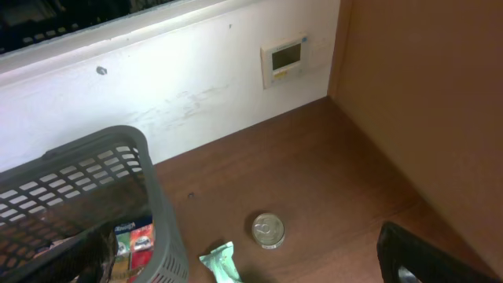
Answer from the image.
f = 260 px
the small round tin can @ x=268, y=229_width (m) ... 0.071
measured distance the basket @ x=88, y=185 to the small round tin can @ x=268, y=229 (m) ... 0.401
camera depth of the pale green packet @ x=218, y=262 (m) ... 0.534
